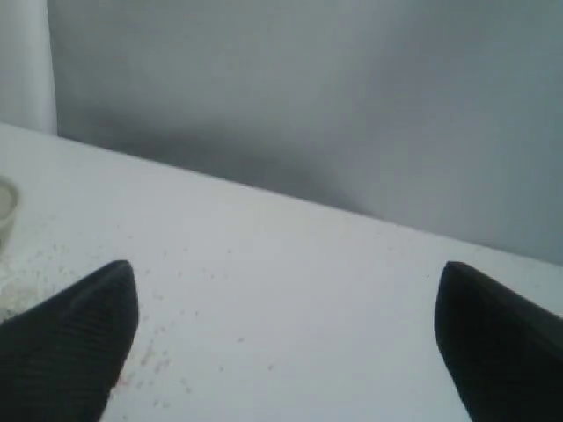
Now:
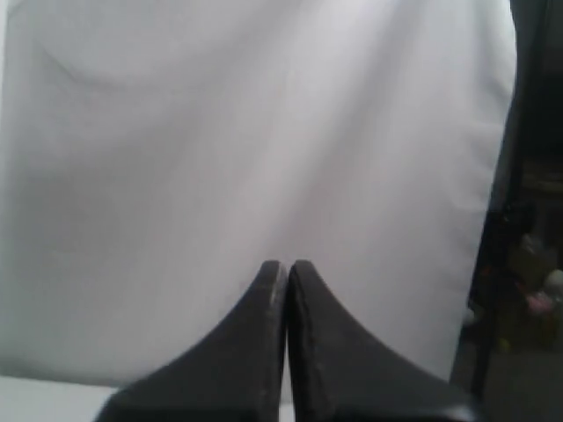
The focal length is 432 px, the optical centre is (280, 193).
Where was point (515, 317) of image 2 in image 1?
out of view
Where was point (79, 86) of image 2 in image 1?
out of view
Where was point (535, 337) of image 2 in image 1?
out of view
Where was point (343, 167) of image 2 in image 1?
out of view
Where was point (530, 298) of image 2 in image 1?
out of view
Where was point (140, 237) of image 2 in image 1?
out of view
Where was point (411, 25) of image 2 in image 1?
out of view
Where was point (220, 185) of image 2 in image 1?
out of view
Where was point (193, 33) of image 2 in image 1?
out of view
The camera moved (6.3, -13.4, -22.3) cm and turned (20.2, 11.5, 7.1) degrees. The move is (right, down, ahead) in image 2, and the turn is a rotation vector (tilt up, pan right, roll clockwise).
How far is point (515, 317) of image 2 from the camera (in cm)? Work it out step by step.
Same point in image 1: out of view, so can't triangulate
Depth ≈ 237.0 cm
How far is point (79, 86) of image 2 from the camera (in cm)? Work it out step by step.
Same point in image 1: out of view, so can't triangulate
Depth ≈ 60.5 cm
